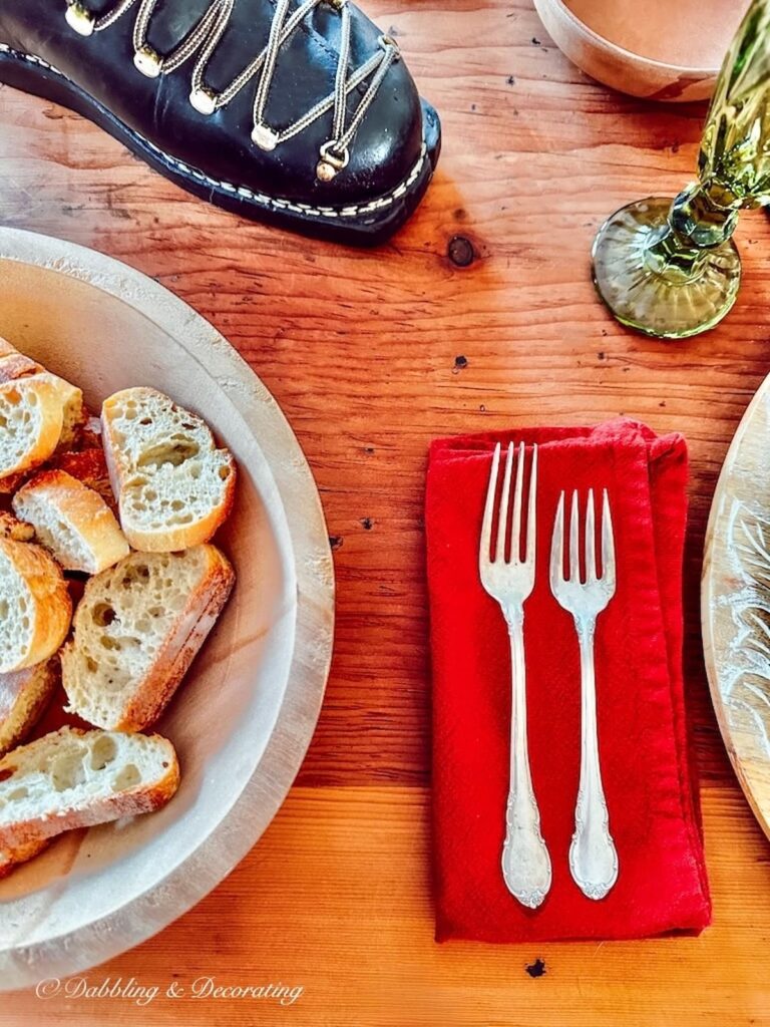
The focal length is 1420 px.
1. Tell me how wide the red napkin at [553, 695] is.
Width-wise, the red napkin at [553, 695] comes in at 10.3cm.
2. Tell me how wide the bread slice at [141, 633] is.
Width-wise, the bread slice at [141, 633] comes in at 5.2cm.
3. Tell me how wide the green glass foot is.
Width-wise, the green glass foot comes in at 6.9cm.
